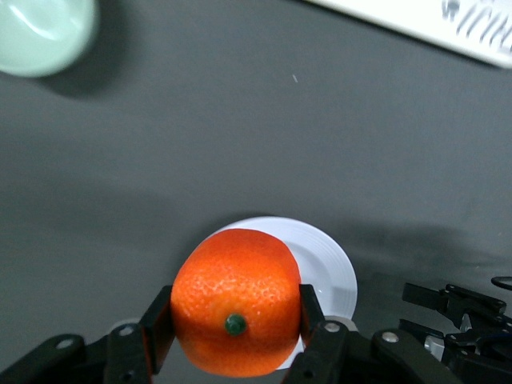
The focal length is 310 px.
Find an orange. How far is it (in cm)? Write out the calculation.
Pixel: (235, 298)
Endpoints: (170, 303), (299, 303)
Apparent size = 299 - 170 = 129 px
Physical size ≈ 5.8 cm
Distance = focal length * physical size / apparent size = 310 * 5.8 / 129 = 13.9 cm
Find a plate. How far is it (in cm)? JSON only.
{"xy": [326, 268], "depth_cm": 39.6}
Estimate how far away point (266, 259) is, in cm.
14.2
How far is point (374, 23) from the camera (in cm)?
34.2
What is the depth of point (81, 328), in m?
0.428
